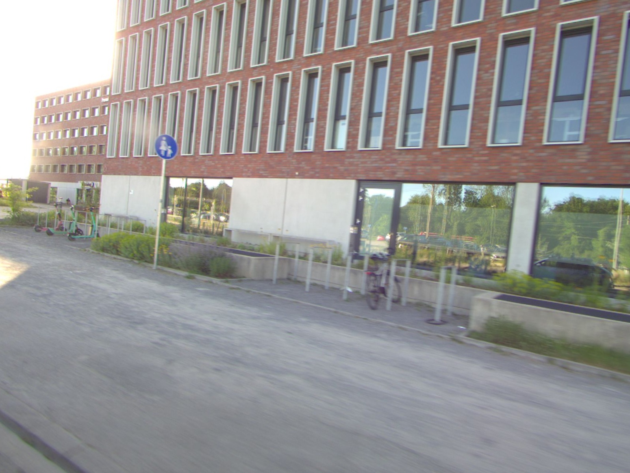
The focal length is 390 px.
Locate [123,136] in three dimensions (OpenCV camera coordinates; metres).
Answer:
(-10.43, -5.21, 21.37)

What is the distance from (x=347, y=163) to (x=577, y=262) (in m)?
7.22

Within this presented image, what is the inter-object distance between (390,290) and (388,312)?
160cm

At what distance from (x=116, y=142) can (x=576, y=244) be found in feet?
71.5

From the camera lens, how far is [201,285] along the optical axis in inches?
321

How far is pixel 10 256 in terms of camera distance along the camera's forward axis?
9.09 metres

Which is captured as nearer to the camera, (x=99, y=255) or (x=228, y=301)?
(x=228, y=301)

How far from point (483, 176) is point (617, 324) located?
5.99m

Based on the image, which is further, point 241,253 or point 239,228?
point 239,228

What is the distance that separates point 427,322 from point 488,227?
5119 mm

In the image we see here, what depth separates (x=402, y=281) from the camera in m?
8.83

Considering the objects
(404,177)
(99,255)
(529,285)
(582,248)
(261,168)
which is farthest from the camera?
(261,168)

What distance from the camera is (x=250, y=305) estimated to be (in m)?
6.89

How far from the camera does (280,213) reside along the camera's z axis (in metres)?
14.9

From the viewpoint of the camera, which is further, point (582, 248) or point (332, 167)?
point (332, 167)

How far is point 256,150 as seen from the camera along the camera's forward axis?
16.1 metres

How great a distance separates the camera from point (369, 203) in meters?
13.0

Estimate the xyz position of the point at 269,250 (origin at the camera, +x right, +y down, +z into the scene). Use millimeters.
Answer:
(-1356, 390, 11480)

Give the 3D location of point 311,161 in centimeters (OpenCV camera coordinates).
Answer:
(-12, -262, 1417)

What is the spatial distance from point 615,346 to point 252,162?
1311 cm

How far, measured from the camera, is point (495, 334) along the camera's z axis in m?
5.77

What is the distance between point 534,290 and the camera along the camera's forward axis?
7.60m

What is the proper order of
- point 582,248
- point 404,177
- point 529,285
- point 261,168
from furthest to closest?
point 261,168 → point 404,177 → point 582,248 → point 529,285
